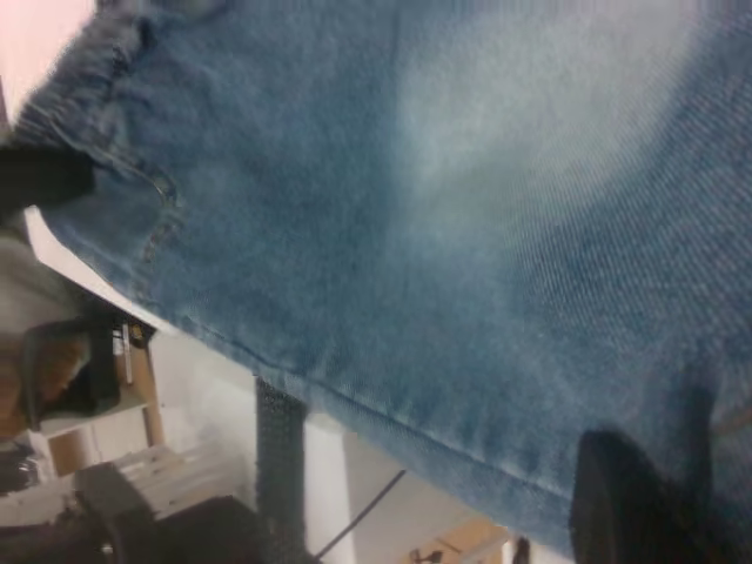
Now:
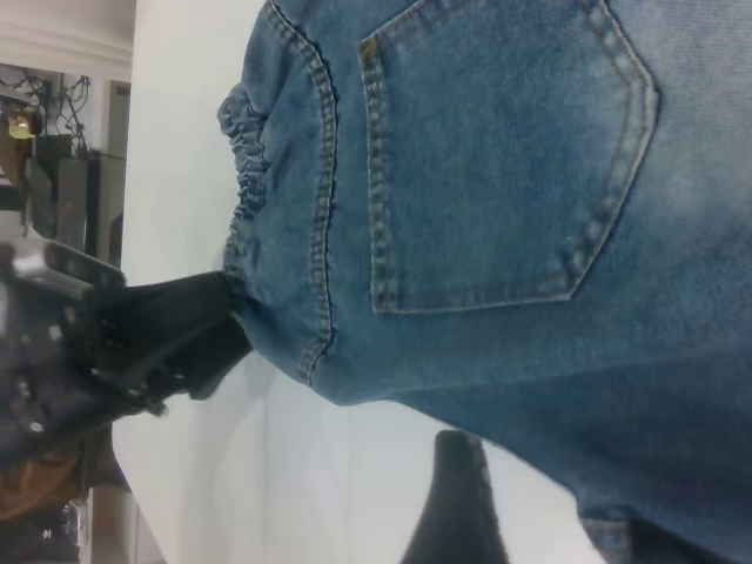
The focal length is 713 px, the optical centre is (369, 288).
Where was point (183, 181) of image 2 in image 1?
out of view
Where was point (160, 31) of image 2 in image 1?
out of view
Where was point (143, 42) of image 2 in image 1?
out of view
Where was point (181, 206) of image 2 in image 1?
out of view
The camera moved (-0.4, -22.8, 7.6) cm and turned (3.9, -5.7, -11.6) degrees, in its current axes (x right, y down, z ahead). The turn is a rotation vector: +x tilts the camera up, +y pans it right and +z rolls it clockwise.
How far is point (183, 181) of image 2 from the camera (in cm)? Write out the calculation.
Same point in image 1: out of view, so can't triangulate
Estimated depth ≈ 59.7 cm
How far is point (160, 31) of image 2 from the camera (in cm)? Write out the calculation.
Same point in image 1: out of view, so can't triangulate
Estimated depth ≈ 65.8 cm
